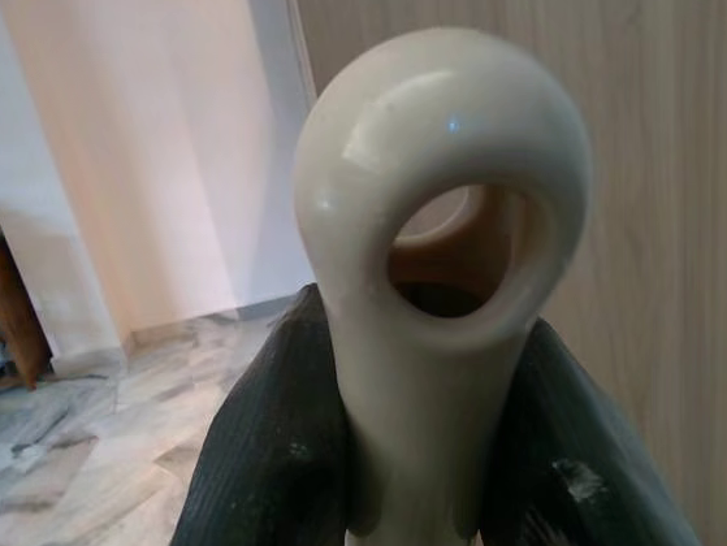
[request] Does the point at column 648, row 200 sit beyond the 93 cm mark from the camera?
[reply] No.
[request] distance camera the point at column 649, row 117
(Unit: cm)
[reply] Roughly 55.9 cm from the viewpoint.
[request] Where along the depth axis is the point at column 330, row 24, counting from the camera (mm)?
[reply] 487 mm from the camera.
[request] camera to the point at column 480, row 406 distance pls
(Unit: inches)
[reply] Depth: 2.4 in.
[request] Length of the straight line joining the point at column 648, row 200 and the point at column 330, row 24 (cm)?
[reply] I get 39.1 cm.
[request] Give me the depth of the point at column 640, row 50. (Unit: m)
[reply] About 0.538 m.
